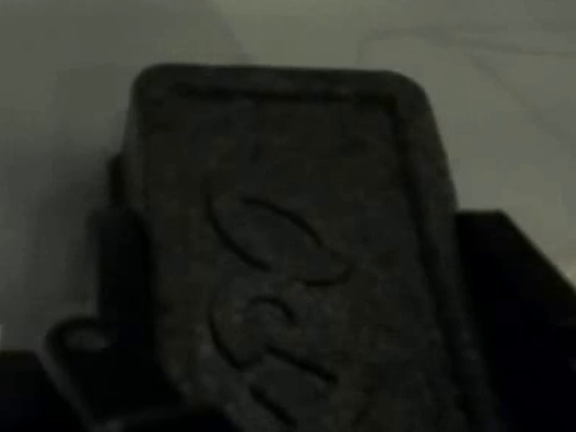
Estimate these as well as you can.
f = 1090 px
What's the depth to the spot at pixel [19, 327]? ~20.3 cm
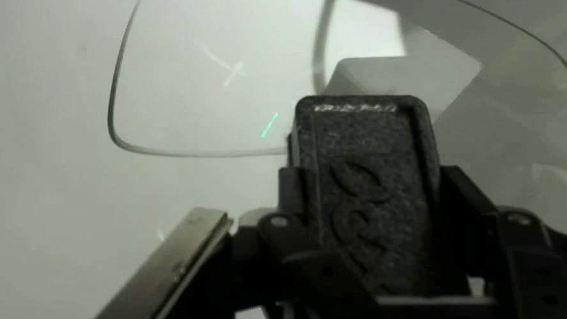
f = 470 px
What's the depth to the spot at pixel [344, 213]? ~15.4 cm
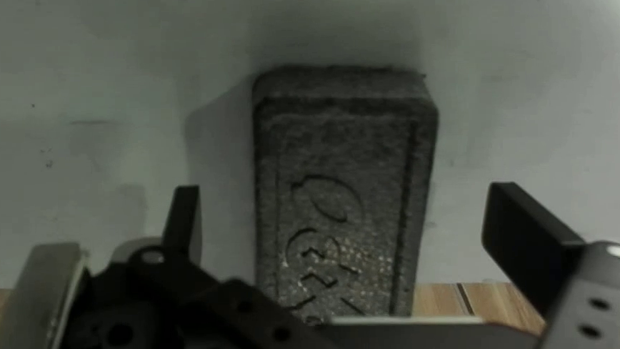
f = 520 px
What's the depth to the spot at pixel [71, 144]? ~18.2 cm
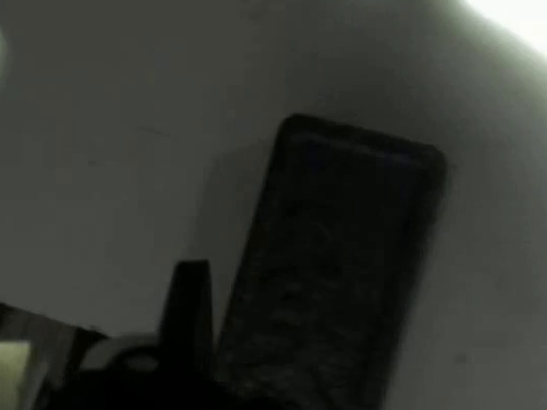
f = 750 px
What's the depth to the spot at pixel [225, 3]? ~26.3 cm
